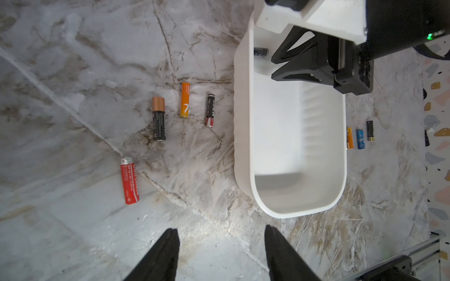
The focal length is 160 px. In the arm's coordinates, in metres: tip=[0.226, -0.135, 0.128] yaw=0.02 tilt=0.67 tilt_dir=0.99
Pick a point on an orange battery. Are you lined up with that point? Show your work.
Orange battery: pixel (186, 86)
Spot straight below the gripper: (184, 194)
Error right in the image ≈ -0.001 m
Error up in the image ≈ 0.129 m
Image right, in the arm's axes = (cos(yaw), sin(yaw)) = (cos(0.02), sin(0.02)) = (1.000, 0.020)
Image up, in the arm's axes = (-sin(yaw), cos(yaw)) = (-0.020, 1.000)
Move = error right × image right + error up × image up = -0.001 × (1.000, 0.020) + 0.129 × (-0.020, 1.000) = (-0.004, 0.129) m
New position = tip + move = (0.226, -0.135) + (-0.004, 0.129) = (0.222, -0.006) m
Distance to move = √((-0.004)² + 0.129²) = 0.129 m
Lined up (within 0.02 m)? 0.129 ≥ 0.02, so no
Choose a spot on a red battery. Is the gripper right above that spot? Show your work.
Red battery: pixel (127, 163)
Spot straight below the gripper: (184, 194)
Error right in the image ≈ -0.063 m
Error up in the image ≈ 0.039 m
Image right, in the arm's axes = (cos(yaw), sin(yaw)) = (cos(0.02), sin(0.02)) = (1.000, 0.020)
Image up, in the arm's axes = (-sin(yaw), cos(yaw)) = (-0.020, 1.000)
Move = error right × image right + error up × image up = -0.063 × (1.000, 0.020) + 0.039 × (-0.020, 1.000) = (-0.064, 0.038) m
New position = tip + move = (0.226, -0.135) + (-0.064, 0.038) = (0.162, -0.097) m
Distance to move = √((-0.064)² + 0.038²) = 0.074 m
Lined up (within 0.02 m)? 0.074 ≥ 0.02, so no
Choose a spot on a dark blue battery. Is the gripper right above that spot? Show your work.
Dark blue battery: pixel (360, 133)
Spot straight below the gripper: (184, 194)
Error right in the image ≈ 0.372 m
Error up in the image ≈ 0.095 m
Image right, in the arm's axes = (cos(yaw), sin(yaw)) = (cos(0.02), sin(0.02)) = (1.000, 0.020)
Image up, in the arm's axes = (-sin(yaw), cos(yaw)) = (-0.020, 1.000)
Move = error right × image right + error up × image up = 0.372 × (1.000, 0.020) + 0.095 × (-0.020, 1.000) = (0.370, 0.102) m
New position = tip + move = (0.226, -0.135) + (0.370, 0.102) = (0.596, -0.033) m
Distance to move = √(0.370² + 0.102²) = 0.384 m
Lined up (within 0.02 m)? 0.384 ≥ 0.02, so no
